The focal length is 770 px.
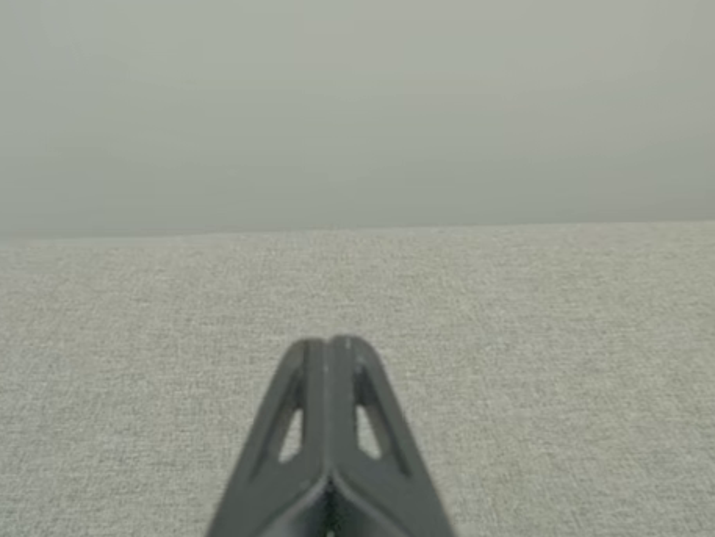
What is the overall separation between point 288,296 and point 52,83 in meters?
0.392

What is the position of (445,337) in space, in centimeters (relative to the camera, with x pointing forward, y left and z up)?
(36.5, -4.1, -3.3)

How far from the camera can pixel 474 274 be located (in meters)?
0.420

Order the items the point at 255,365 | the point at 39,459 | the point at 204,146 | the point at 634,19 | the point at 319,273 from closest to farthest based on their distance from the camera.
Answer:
the point at 39,459 → the point at 255,365 → the point at 319,273 → the point at 634,19 → the point at 204,146

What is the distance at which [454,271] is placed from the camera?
1.390 feet

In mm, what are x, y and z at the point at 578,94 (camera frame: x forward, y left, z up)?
(667, -185, 147)

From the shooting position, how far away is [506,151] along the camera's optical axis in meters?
0.693

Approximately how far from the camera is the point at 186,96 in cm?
66.6

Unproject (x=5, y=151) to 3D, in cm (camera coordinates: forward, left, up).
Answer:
(69.3, 32.8, 11.0)

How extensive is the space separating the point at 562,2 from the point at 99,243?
16.05 inches

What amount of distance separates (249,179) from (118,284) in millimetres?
314

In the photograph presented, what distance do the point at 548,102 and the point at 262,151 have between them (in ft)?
0.825

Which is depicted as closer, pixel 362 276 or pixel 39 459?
pixel 39 459

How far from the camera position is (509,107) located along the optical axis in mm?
672

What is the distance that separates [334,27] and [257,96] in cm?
8.8

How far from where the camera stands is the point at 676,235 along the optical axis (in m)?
0.484

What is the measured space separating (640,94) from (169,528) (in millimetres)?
558

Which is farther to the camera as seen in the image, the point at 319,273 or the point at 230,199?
the point at 230,199

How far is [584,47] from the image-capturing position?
0.645 meters

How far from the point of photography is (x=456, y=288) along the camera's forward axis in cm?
40.6

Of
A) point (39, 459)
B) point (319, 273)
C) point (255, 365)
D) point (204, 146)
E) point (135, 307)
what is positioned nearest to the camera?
point (39, 459)

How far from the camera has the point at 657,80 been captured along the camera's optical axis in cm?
66.0

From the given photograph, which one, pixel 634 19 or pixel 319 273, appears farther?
pixel 634 19
